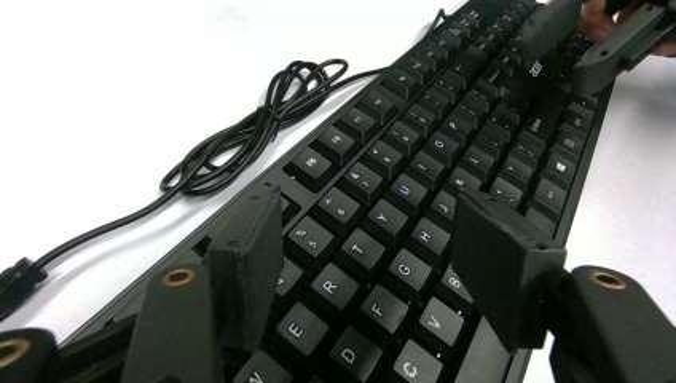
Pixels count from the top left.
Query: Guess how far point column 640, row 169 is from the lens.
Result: roughly 8.8in
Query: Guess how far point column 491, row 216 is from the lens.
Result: roughly 3.1in
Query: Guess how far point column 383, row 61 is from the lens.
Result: roughly 9.6in
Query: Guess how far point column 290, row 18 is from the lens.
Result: roughly 10.2in
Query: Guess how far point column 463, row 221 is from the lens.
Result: roughly 3.6in
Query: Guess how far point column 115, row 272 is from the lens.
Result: roughly 5.4in
